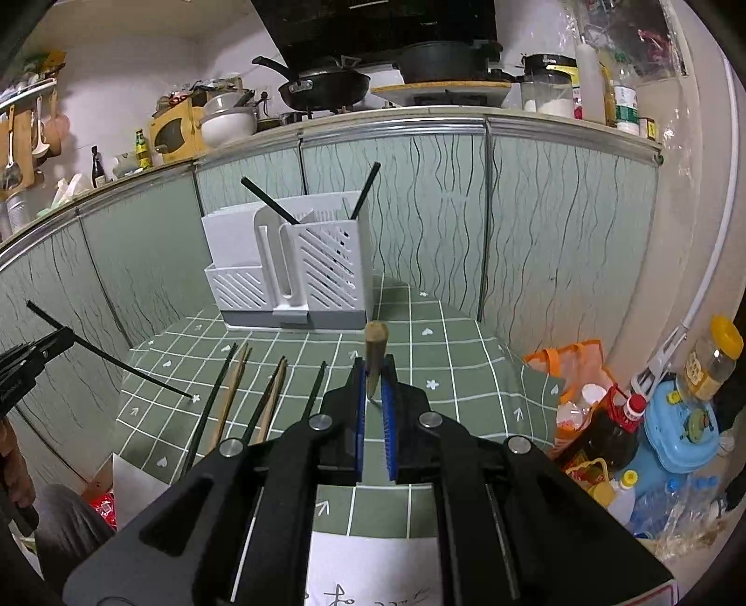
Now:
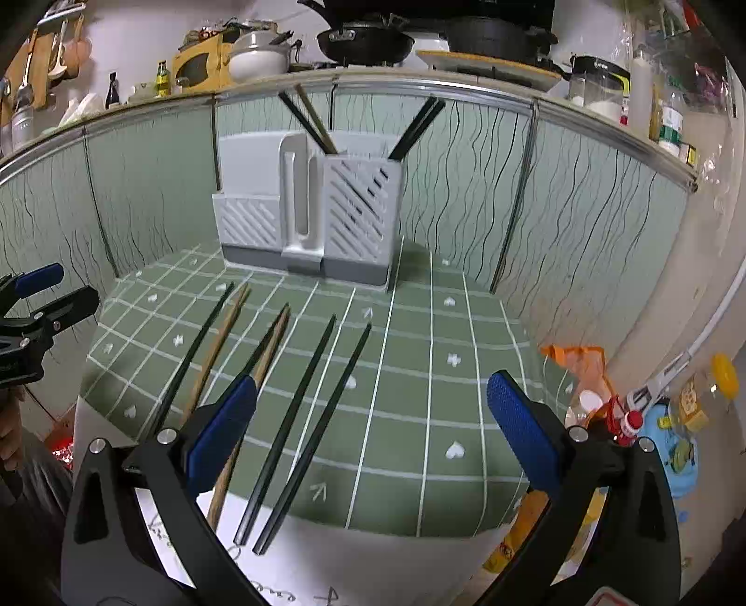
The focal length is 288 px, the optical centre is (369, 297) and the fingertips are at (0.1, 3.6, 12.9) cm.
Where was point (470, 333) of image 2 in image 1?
[447, 357]
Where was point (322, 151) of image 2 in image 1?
[288, 222]
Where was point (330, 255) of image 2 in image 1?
[314, 308]
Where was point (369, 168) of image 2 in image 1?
[330, 229]
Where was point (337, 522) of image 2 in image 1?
[339, 531]
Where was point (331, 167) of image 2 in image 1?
[298, 234]
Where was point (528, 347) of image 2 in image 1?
[502, 362]
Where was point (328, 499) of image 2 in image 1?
[331, 513]
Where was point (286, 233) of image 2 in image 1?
[274, 294]
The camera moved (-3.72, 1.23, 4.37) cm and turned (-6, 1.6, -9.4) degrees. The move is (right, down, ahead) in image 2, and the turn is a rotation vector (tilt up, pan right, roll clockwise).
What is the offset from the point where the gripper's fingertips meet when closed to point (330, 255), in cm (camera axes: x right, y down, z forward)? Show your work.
Same point in image 1: (314, 308)
Lens distortion: small
Corrected for the turn = (314, 308) rotated by (6, -1.6, 9.4) degrees = (307, 268)
Disparity in x = 307 − 330 = -23 px
Pixels from centre = 307 − 369 = -62 px
Depth = (focal length × move right − pixels from centre × move ahead) / disparity = (288 × (-3.72) − (-62) × 4.37) / (-23) = (-1071.36 − (-270.94)) / (-23) = -800.42 / (-23) = 34.8 cm
Right of the camera ≈ -4.9 cm
Down from the camera ≈ -5.2 cm
Offset = (right, down, depth) − fingertips = (-4.9, -5.2, 34.8) − (0.1, 3.6, 12.9) = (-5.0, -8.8, 21.9) cm
Between the fingers? no
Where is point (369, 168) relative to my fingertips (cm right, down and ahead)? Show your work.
Same point in image 1: (330, 229)
Lens distortion: small
Corrected for the turn = (330, 229) rotated by (6, -1.6, 9.4) degrees = (335, 190)
Disparity in x = 335 − 369 = -34 px
Pixels from centre = 335 − 369 = -34 px
Depth = (focal length × move right − pixels from centre × move ahead) / disparity = (288 × (-3.72) − (-34) × 4.37) / (-34) = (-1071.36 − (-148.58)) / (-34) = -922.78 / (-34) = 27.1 cm
Right of the camera ≈ 0.0 cm
Down from the camera ≈ -13.2 cm
Offset = (right, down, depth) − fingertips = (0.0, -13.2, 27.1) − (0.1, 3.6, 12.9) = (-0.1, -16.8, 14.2) cm
Between the fingers? no
